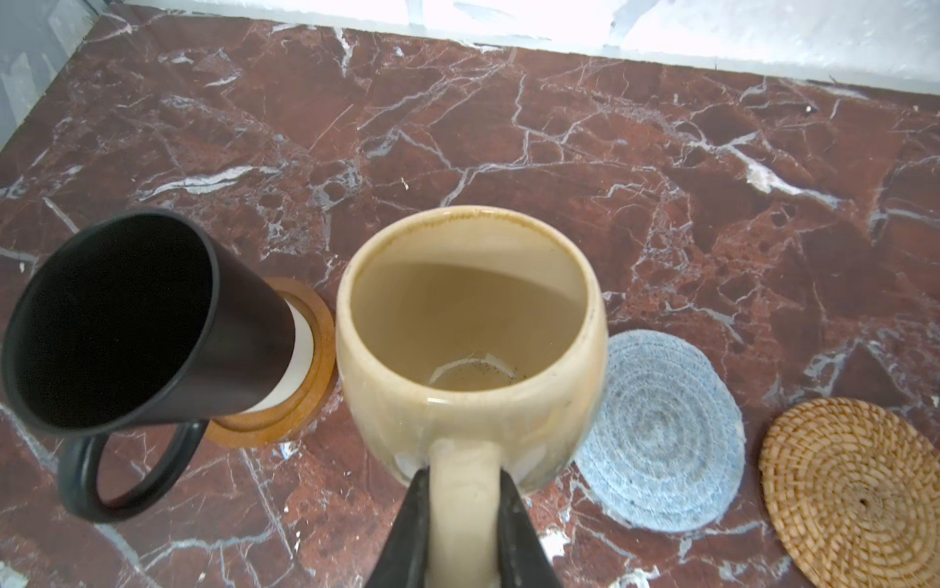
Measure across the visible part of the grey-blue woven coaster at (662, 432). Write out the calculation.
Actual span ≈ 10.8 cm
Edges: (641, 527), (693, 346)
Span in pixels = √((693 - 641)² + (527 - 346)²) = 188 px
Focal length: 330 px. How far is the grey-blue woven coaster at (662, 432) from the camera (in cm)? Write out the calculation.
Distance from the camera = focal length · actual span / span in pixels = 330 · 10.8 / 188 = 19.0 cm
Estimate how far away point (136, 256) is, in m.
0.164
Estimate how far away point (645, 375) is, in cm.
21.3
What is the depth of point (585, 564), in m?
0.190
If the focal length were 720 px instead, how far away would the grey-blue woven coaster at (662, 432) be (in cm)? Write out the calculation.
Distance from the camera = focal length · actual span / span in pixels = 720 · 10.8 / 188 = 41.4 cm
